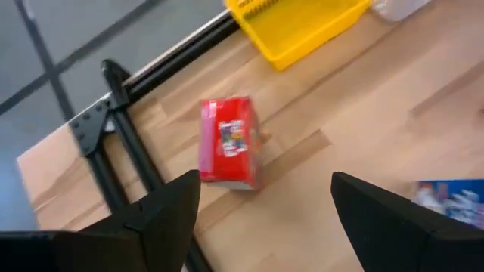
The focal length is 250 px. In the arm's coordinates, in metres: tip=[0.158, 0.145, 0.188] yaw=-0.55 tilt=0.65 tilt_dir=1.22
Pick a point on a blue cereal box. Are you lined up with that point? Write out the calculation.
Blue cereal box: pixel (452, 197)
Where the gripper would land if lowered straight down: (278, 199)
Error right in the picture ≈ 0.144 m
Error up in the picture ≈ -0.005 m
Picture right, in the arm's axes = (cos(yaw), sin(yaw)) = (cos(-0.55), sin(-0.55)) = (0.853, -0.523)
Picture up, in the arm's axes = (-sin(yaw), cos(yaw)) = (0.523, 0.853)
Move = error right · picture right + error up · picture up = 0.144 · (0.853, -0.523) + (-0.005) · (0.523, 0.853) = (0.120, -0.080) m
New position = tip + move = (0.158, 0.145) + (0.120, -0.080) = (0.278, 0.065) m
Distance to move = √(0.120² + (-0.080)²) = 0.144 m
Lined up (within 0.02 m)? 0.144 ≥ 0.02, so no
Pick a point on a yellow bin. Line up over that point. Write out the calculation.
Yellow bin: pixel (288, 26)
Where the gripper would land if lowered straight down: (278, 199)
Error right in the picture ≈ 0.025 m
Error up in the picture ≈ 0.230 m
Picture right, in the arm's axes = (cos(yaw), sin(yaw)) = (cos(-0.55), sin(-0.55)) = (0.853, -0.523)
Picture up, in the arm's axes = (-sin(yaw), cos(yaw)) = (0.523, 0.853)
Move = error right · picture right + error up · picture up = 0.025 · (0.853, -0.523) + 0.230 · (0.523, 0.853) = (0.142, 0.183) m
New position = tip + move = (0.158, 0.145) + (0.142, 0.183) = (0.300, 0.328) m
Distance to move = √(0.142² + 0.183²) = 0.232 m
Lined up before the move (within 0.02 m)? 0.232 ≥ 0.02, so no
